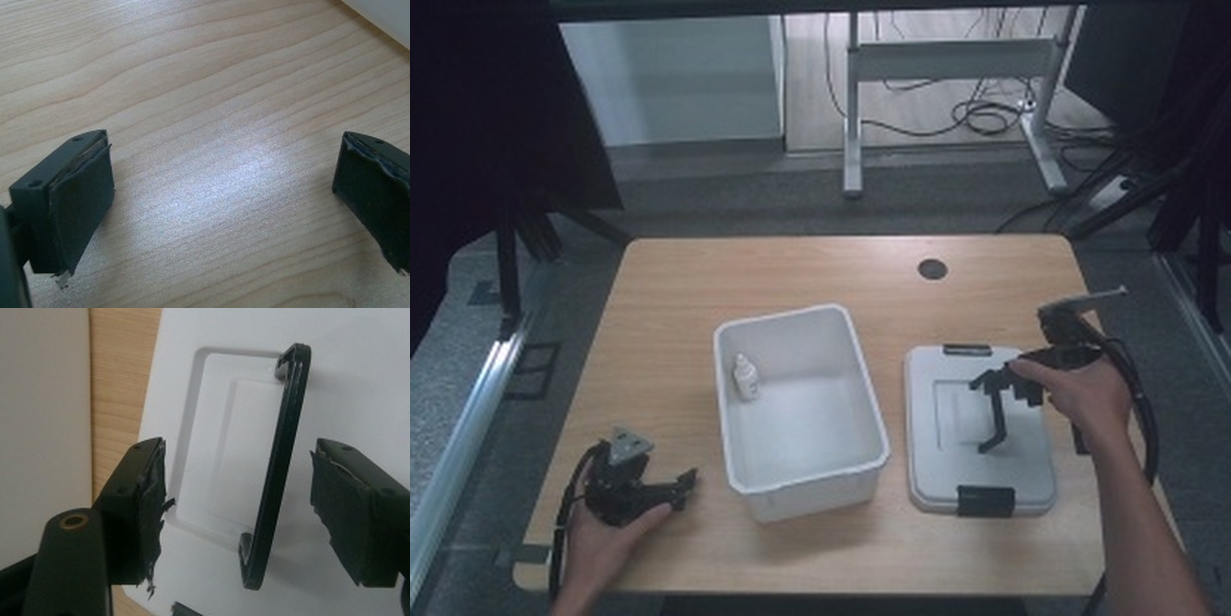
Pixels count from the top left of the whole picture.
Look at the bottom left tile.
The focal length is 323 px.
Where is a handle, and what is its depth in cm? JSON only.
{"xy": [279, 467], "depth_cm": 13.2}
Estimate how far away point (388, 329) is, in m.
0.145
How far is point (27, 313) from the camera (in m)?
0.217
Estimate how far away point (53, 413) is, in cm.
23.5
